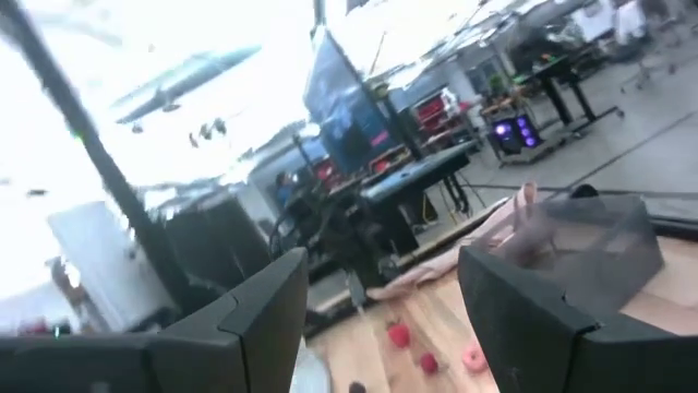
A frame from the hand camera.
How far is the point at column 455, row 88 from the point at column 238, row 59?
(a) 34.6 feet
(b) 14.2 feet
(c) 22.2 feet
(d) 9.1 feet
(d) 9.1 feet
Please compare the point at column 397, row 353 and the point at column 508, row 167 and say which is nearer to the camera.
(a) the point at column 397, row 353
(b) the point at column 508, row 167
(a) the point at column 397, row 353
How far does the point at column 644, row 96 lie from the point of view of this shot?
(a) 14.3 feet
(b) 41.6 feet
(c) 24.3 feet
(a) 14.3 feet
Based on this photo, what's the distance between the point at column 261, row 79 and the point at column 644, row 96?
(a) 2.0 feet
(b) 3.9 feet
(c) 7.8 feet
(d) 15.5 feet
(d) 15.5 feet
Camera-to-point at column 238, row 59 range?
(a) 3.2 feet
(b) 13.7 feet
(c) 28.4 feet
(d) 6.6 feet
(b) 13.7 feet
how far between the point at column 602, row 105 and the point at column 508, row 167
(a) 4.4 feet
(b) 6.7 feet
(a) 4.4 feet
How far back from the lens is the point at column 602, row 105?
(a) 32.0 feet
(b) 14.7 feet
(b) 14.7 feet
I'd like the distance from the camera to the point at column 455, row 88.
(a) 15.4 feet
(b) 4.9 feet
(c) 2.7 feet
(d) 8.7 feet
(a) 15.4 feet
